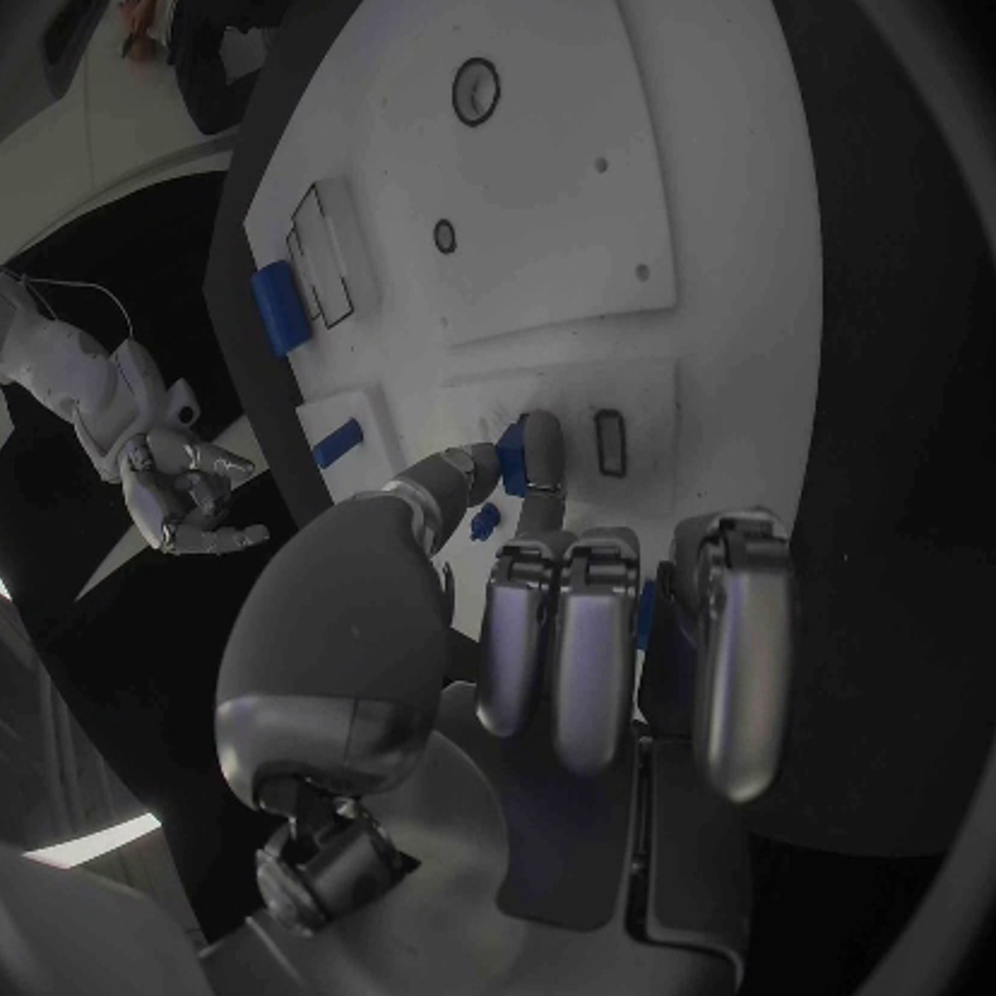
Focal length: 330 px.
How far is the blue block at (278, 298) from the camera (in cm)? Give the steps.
Actual span ≈ 6.0 cm
Edges: (267, 265), (294, 347)
Span in pixels = √((294 − 267)² + (347 − 265)²) = 86 px
Depth = focal length × actual span / span in pixels = 330 × 6.0 / 86 = 23.0 cm
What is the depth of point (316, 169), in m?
0.159
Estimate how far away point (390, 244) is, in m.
0.155
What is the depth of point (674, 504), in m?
0.126
